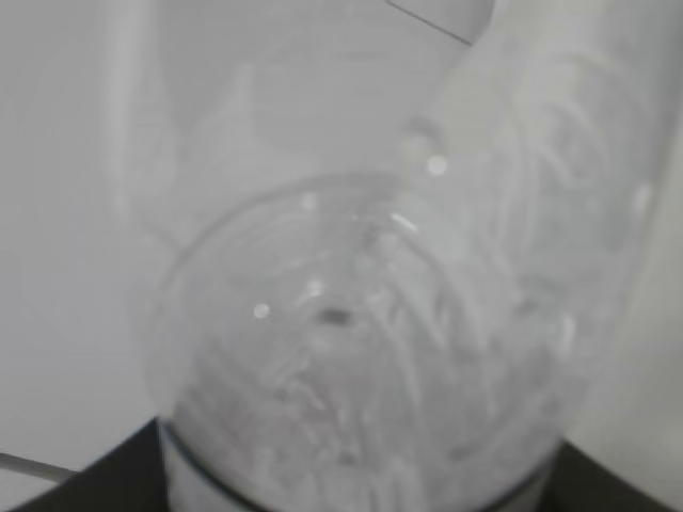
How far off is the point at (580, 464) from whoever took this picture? 7.7 cm
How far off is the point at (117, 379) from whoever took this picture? 31.4 cm
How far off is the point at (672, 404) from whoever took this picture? 17.1 cm
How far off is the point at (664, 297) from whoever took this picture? 19.0 cm
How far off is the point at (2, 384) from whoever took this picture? 30.2 cm
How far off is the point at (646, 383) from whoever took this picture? 18.3 cm
